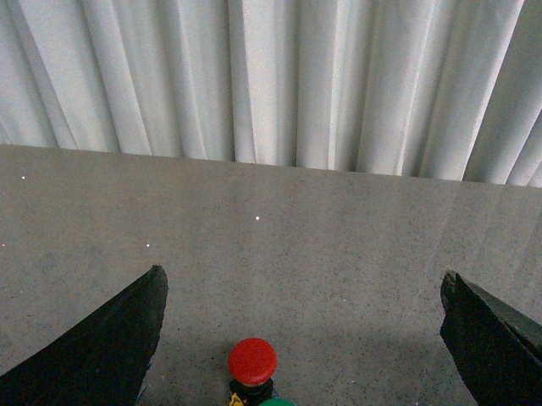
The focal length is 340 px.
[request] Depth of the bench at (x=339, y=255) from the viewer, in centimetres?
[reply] 48 centimetres, roughly.
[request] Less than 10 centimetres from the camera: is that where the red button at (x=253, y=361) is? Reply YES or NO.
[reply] NO.
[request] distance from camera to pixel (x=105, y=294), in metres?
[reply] That's 0.42 metres.
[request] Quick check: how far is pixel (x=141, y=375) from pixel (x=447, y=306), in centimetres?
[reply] Around 9 centimetres, point to point.
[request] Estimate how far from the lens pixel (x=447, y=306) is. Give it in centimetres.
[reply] Pixel (x=447, y=306) sits about 10 centimetres away.
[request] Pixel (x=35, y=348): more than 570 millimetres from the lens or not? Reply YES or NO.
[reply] NO.
